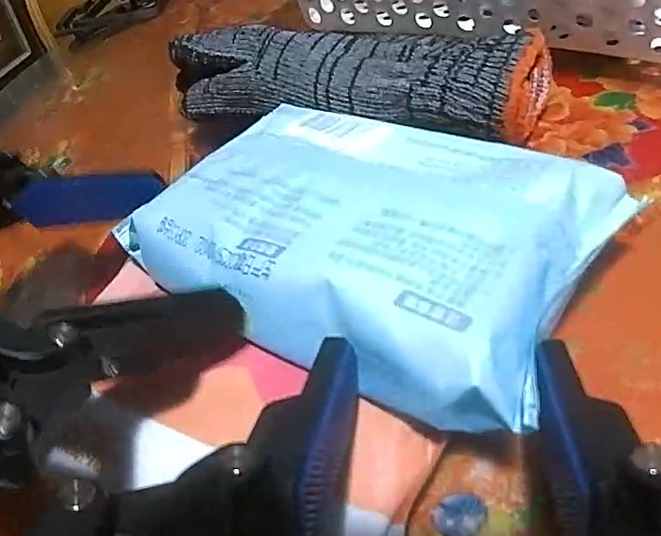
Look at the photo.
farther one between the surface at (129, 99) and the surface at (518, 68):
the surface at (129, 99)
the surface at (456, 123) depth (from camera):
18.6cm
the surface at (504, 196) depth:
13.5cm
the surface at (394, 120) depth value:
19.5cm
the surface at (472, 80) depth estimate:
18.1cm
